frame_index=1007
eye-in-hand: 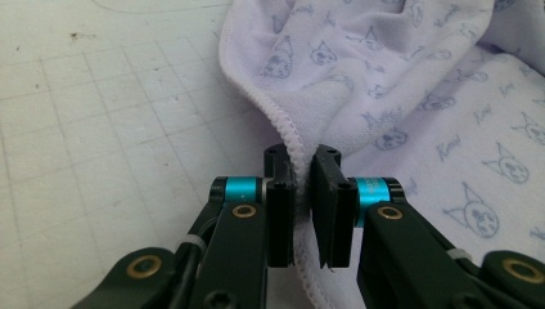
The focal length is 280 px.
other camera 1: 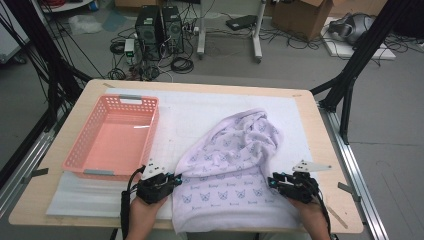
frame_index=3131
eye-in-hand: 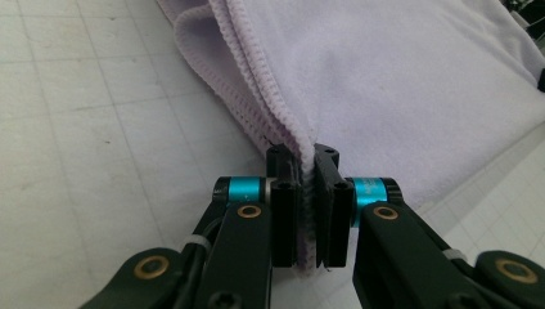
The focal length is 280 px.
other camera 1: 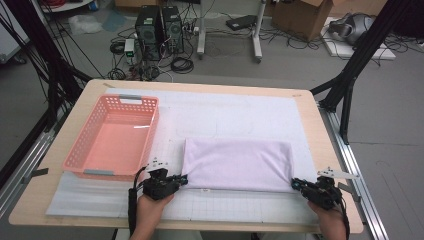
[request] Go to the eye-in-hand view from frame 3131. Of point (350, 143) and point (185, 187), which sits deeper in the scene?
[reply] Point (350, 143), I'd say.
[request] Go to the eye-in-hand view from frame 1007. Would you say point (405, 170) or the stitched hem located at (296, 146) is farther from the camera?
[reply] Point (405, 170) is further away.
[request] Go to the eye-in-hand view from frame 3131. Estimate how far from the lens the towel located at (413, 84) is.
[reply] Maybe 19.4 cm.
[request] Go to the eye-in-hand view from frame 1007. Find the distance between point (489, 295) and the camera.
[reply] Looks like 5.0 cm.
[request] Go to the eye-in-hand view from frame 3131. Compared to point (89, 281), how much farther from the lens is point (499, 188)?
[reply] Approximately 10.5 cm.
